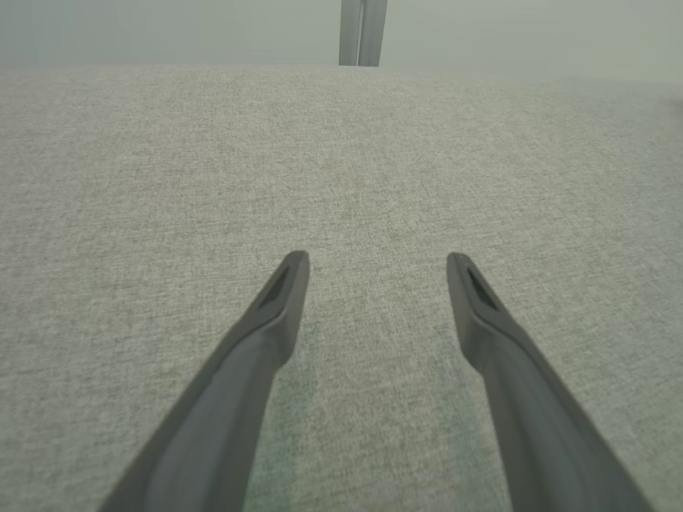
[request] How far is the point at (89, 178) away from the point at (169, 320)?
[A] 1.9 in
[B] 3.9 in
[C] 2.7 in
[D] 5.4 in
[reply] B
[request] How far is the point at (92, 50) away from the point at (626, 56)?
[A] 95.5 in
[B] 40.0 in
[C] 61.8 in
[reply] B
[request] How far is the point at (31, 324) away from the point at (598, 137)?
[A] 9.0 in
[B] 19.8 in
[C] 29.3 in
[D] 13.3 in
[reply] D
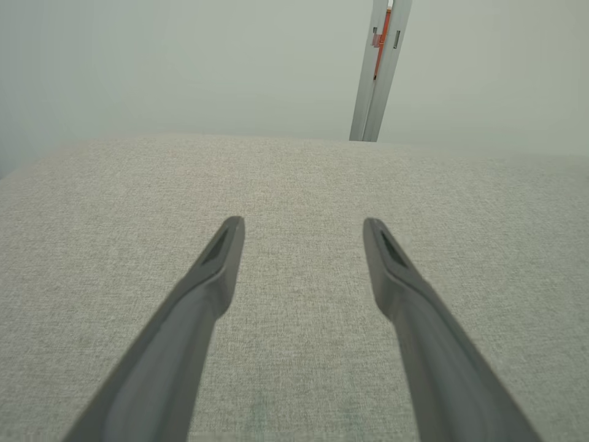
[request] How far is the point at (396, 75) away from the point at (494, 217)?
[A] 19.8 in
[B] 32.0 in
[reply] A
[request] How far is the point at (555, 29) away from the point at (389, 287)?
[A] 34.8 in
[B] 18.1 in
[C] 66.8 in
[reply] A
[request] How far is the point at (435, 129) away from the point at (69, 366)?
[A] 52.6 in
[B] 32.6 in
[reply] B
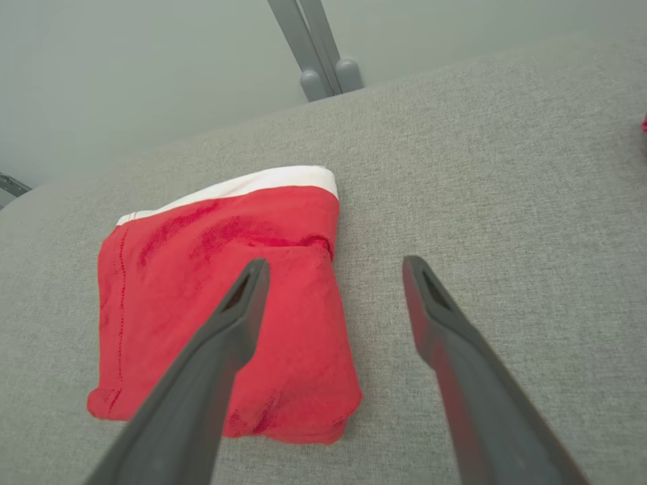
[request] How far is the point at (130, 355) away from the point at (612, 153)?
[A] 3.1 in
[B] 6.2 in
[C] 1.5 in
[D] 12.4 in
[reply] D
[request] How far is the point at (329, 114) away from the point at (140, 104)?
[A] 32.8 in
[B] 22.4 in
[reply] B
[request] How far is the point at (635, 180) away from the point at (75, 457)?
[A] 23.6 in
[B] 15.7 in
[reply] B
